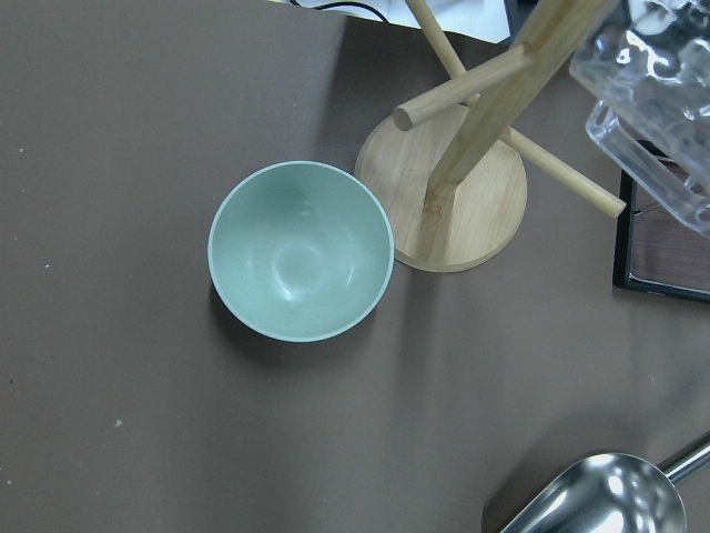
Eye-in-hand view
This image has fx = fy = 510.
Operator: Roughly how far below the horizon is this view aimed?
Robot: 80°
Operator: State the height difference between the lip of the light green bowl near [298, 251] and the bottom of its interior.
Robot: 1.9 inches
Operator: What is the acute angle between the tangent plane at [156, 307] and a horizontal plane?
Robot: 0°
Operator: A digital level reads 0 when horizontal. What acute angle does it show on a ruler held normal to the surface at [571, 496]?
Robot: 81°
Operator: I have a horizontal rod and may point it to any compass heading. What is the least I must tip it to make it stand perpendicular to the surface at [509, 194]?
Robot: 87°
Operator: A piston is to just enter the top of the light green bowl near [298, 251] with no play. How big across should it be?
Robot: 4.9 inches
